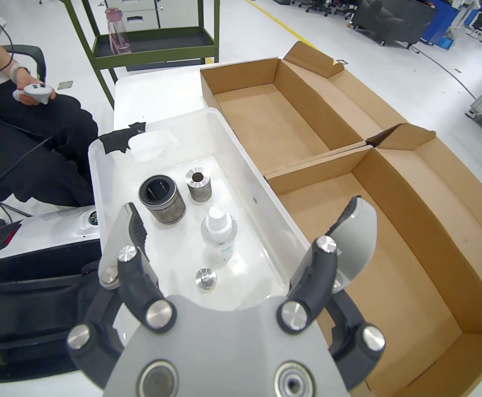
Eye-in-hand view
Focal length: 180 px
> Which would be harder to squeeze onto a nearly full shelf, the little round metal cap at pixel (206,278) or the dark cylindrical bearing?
The dark cylindrical bearing
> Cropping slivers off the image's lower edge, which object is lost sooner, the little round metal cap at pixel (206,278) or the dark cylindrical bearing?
The little round metal cap
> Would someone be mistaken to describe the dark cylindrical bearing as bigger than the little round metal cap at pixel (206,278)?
No
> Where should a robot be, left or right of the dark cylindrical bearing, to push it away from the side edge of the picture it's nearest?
Left
